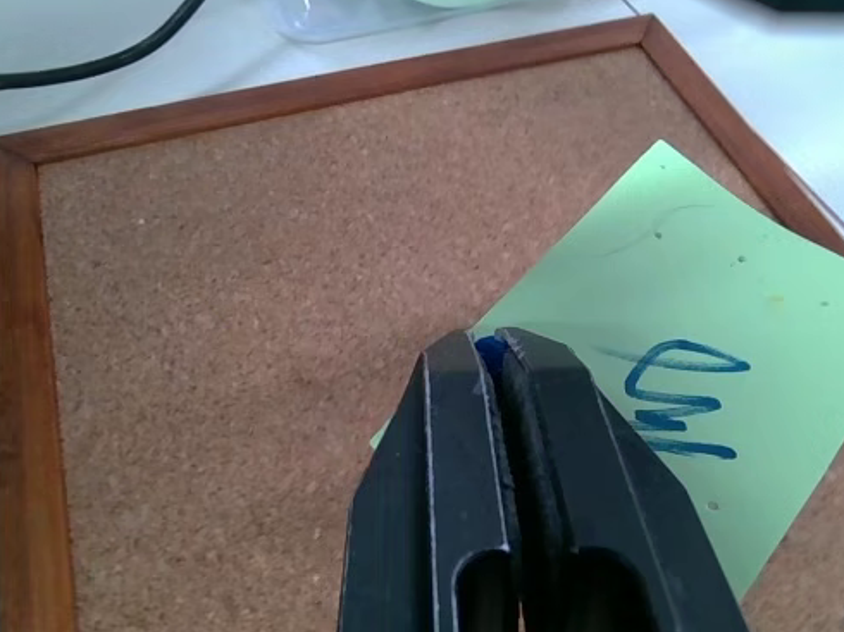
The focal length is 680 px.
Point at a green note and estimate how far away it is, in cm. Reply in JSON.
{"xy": [700, 372], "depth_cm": 10.4}
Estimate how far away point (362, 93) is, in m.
0.283
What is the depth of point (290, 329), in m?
0.221
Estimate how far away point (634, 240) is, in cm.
13.4
